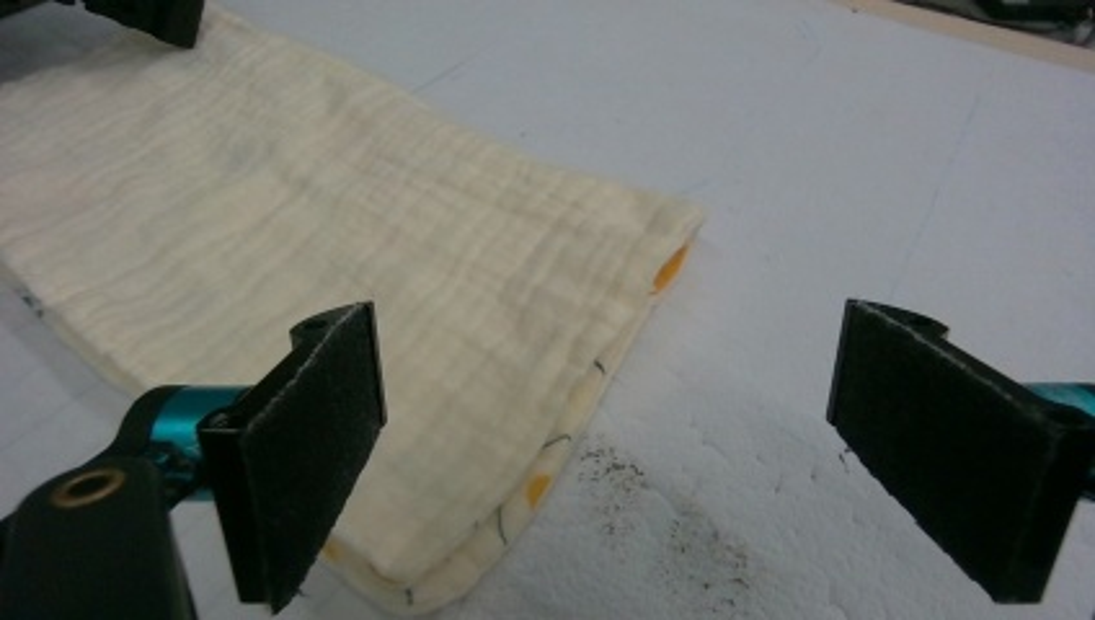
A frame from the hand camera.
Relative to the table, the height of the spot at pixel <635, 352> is 0.000m.
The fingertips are 0.045m off the table.
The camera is 0.138m above the table.
